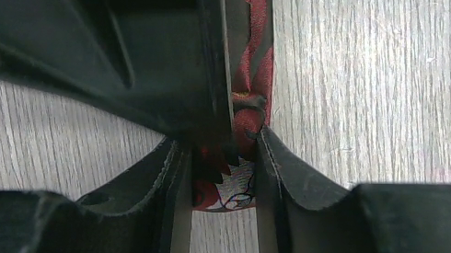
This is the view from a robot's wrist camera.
[INFO] fingertip distance (the fabric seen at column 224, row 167): 0.019 meters
